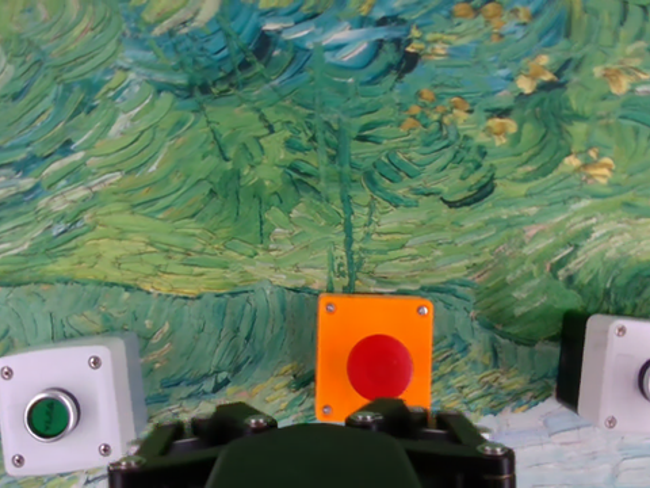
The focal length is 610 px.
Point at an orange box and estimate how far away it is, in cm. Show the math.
Position in the image: (374, 327)
Endpoints: (317, 357), (431, 360)
Size in pixels = √((431 - 317)² + (360 - 357)²) = 114 px
Real size ≈ 7.2 cm
Depth = focal length × real size / size in pixels = 610 × 7.2 / 114 = 38.5 cm
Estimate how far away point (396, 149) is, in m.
0.448
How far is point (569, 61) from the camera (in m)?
0.453
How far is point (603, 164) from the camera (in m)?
0.455
